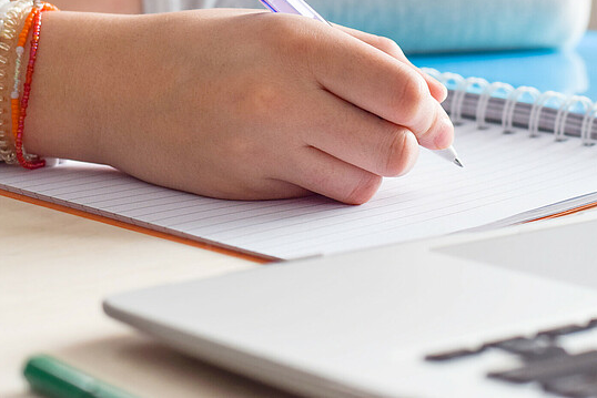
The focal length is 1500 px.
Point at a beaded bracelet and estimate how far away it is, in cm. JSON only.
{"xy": [6, 75], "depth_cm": 53.6}
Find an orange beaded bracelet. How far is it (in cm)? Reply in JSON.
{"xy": [27, 83], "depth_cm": 53.4}
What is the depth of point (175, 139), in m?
0.505
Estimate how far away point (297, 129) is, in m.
0.492
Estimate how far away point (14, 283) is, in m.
0.421
